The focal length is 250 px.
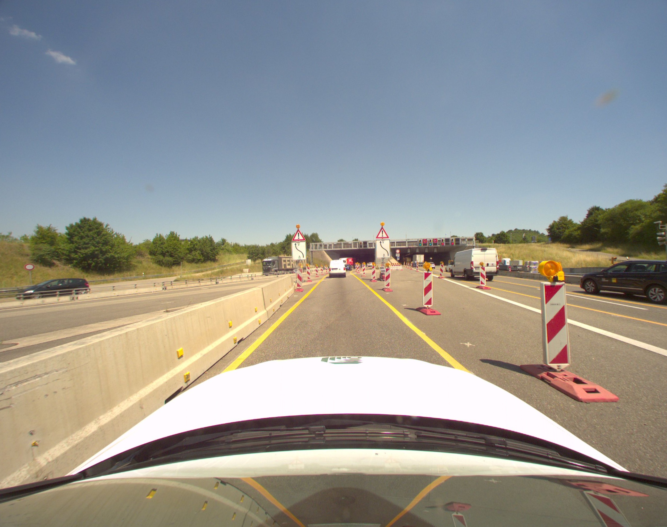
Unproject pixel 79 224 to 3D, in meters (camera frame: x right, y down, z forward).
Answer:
(-43.11, -6.14, 41.59)

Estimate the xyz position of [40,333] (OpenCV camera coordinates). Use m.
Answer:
(-7.33, 1.74, 6.14)

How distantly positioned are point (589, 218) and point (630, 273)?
3112 inches

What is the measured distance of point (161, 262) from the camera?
55445 mm

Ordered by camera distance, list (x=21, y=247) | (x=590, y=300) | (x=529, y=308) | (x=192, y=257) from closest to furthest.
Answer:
(x=529, y=308), (x=590, y=300), (x=21, y=247), (x=192, y=257)

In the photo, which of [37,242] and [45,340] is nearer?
[45,340]

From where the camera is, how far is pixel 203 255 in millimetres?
70264

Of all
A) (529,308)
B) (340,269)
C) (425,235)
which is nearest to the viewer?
(529,308)

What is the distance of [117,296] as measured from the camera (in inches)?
758

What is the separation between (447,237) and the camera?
78.2 meters

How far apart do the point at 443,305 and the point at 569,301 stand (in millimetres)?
5197

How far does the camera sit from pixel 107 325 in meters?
6.72

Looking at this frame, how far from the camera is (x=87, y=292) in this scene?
1765 cm

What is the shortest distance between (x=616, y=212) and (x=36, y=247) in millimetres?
105155

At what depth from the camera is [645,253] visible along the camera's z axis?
38963mm

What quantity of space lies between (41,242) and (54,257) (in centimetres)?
316

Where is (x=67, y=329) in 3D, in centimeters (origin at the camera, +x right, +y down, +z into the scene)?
(-710, 174, 654)

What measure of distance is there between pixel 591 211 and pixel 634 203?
23745 millimetres

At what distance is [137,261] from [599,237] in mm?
110191

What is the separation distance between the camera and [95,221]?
43706 millimetres

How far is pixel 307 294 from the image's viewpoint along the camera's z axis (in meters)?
12.5

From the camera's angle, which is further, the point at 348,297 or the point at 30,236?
the point at 30,236
